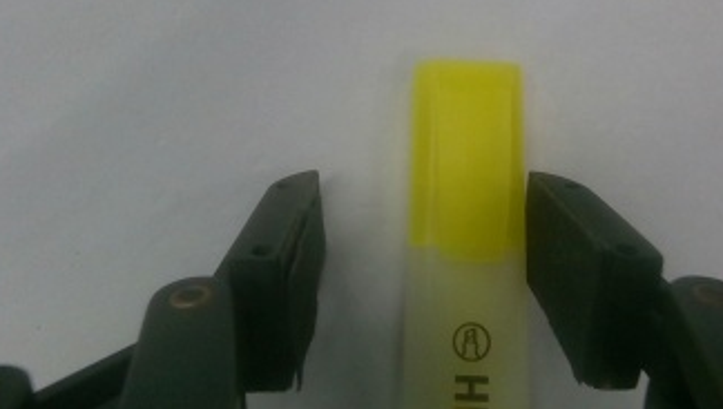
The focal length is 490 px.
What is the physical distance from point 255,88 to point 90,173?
43 mm

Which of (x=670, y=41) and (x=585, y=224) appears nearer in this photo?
(x=585, y=224)

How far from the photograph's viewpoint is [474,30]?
115 mm

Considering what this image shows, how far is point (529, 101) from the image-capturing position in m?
0.113

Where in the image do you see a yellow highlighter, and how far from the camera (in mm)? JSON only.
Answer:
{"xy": [469, 249], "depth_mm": 96}

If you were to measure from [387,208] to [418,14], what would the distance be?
4.8cm

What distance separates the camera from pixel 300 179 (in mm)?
104

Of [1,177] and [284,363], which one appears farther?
[1,177]

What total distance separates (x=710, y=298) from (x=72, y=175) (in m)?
0.126

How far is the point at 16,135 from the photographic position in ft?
0.380

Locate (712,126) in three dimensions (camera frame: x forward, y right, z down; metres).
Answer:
(0.111, 0.084, -0.019)

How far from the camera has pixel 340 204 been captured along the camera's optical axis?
11.2 cm

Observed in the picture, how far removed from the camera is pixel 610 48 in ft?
0.373

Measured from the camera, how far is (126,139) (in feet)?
0.377

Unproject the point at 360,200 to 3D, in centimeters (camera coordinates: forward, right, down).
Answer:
(11.2, 0.0, -0.1)

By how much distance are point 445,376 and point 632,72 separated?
3.29 inches

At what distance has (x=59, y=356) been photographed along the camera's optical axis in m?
0.111

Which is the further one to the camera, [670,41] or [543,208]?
[670,41]
